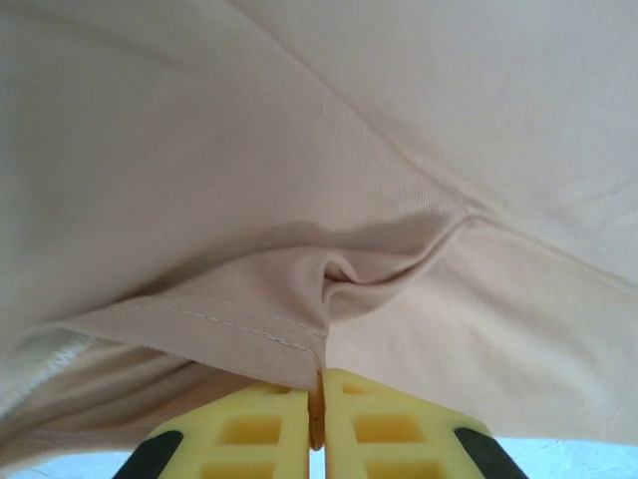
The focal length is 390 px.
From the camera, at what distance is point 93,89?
9.0 centimetres

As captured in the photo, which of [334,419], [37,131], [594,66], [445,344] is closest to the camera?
[334,419]

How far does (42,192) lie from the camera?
0.315 feet

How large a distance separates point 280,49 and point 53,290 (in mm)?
85

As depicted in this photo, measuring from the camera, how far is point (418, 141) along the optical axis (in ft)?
0.371

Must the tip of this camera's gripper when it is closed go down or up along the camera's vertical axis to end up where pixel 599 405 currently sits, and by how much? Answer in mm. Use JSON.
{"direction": "down", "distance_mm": 44}

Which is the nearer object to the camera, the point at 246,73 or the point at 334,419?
the point at 334,419

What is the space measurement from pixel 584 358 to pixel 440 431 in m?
0.146

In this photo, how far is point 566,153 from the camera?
126 mm

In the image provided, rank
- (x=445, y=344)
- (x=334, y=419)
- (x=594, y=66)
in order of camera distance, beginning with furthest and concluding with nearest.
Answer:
(x=445, y=344) > (x=594, y=66) > (x=334, y=419)

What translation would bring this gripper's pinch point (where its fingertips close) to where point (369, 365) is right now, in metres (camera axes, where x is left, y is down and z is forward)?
(-0.020, 0.010, 0.049)

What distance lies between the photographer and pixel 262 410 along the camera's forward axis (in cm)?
7.1

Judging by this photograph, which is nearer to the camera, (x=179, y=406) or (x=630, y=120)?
(x=179, y=406)

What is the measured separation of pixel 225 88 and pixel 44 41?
39mm

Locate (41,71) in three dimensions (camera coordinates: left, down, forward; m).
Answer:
(0.061, -0.038, 0.087)

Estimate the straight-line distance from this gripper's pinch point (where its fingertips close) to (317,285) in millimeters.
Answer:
28

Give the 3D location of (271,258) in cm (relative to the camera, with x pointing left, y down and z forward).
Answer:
(1.2, 0.5, 11.0)

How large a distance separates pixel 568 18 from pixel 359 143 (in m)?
0.069

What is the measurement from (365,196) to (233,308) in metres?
0.050

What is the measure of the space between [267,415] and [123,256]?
0.060 meters

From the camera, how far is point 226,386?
103 mm

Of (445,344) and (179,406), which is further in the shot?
(445,344)

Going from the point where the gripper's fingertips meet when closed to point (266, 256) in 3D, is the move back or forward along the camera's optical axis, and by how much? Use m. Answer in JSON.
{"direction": "forward", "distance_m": 0.018}

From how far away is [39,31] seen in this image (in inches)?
3.30

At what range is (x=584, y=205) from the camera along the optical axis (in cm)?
13.6

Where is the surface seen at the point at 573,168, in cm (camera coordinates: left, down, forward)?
(-8.7, -2.4, 12.9)

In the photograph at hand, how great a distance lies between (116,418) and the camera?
0.103m
